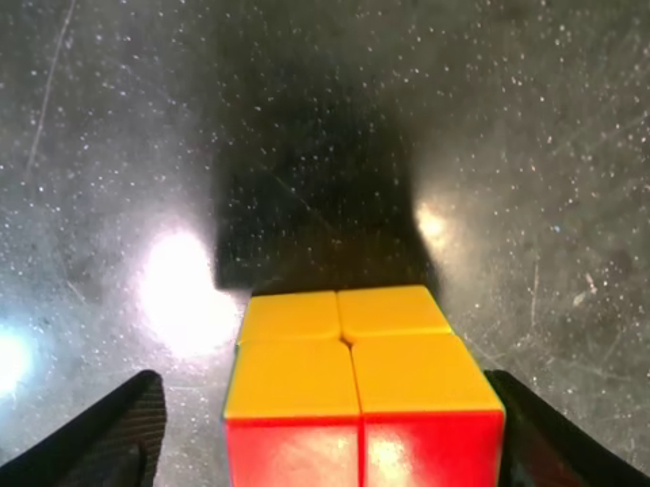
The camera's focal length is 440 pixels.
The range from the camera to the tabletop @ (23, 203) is twelve centimetres.
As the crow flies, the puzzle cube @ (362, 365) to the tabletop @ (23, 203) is ten centimetres.
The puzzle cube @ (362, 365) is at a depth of nine centimetres.
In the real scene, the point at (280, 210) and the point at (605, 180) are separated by eight centimetres, point to point.
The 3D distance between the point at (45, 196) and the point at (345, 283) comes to nine centimetres.
